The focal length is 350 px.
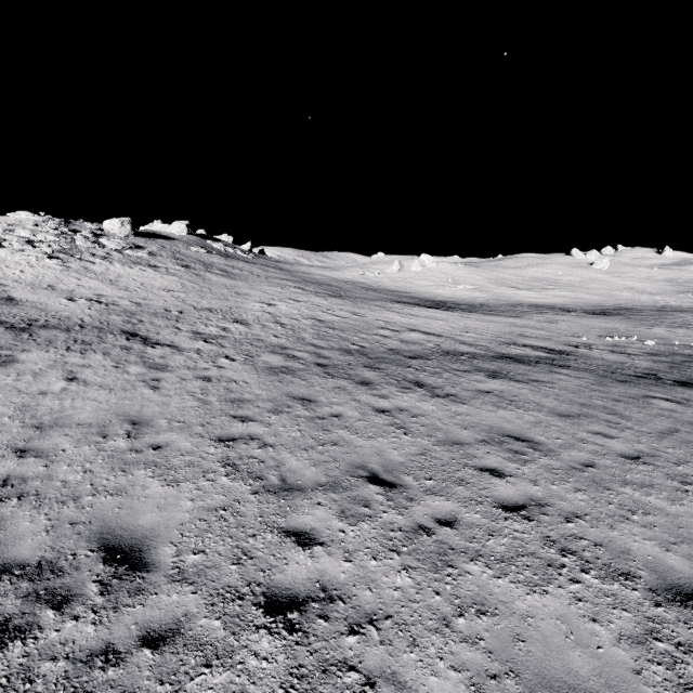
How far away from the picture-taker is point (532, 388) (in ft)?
39.8

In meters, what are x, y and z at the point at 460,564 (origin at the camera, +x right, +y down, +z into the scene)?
(1.59, 3.05, 4.84)

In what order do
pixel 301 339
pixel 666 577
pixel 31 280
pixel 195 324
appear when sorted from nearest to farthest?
1. pixel 666 577
2. pixel 301 339
3. pixel 195 324
4. pixel 31 280

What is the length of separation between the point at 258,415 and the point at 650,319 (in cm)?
4073

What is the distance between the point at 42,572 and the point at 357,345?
1286cm

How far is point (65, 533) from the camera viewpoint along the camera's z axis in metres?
4.95

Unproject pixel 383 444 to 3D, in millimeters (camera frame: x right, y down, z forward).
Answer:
(845, 2217, 7840)

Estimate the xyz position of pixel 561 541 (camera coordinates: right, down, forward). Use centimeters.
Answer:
(331, 301, 534)

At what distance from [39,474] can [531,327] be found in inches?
1077

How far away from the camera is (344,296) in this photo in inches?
1316

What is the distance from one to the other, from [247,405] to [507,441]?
262 inches

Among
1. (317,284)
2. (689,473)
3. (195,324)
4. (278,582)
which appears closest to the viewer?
(278,582)

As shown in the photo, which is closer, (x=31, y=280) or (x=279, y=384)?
(x=279, y=384)

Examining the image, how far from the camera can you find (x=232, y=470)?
6598 millimetres

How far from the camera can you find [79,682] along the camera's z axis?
3287mm

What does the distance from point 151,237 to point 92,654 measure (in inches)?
2036

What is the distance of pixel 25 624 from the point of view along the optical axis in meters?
3.76

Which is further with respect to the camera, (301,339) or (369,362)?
(301,339)

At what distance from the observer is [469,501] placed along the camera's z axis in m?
6.12

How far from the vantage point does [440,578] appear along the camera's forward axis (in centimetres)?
460

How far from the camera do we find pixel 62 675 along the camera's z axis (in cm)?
334

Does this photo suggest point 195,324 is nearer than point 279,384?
No

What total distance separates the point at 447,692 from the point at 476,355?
45.5 ft
